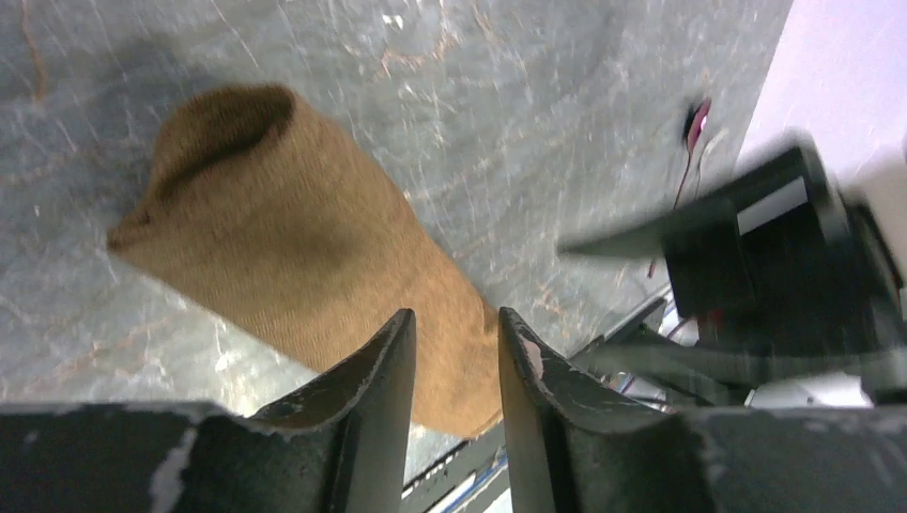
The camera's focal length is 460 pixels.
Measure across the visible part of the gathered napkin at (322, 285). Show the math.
Actual span ~ 7.7 cm
Edges: (283, 353), (387, 175)
Apparent span = sqrt((387 - 283)**2 + (353 - 175)**2) = 206 px
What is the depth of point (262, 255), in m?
0.146
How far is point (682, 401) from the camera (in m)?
0.238
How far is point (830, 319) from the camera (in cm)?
18.8
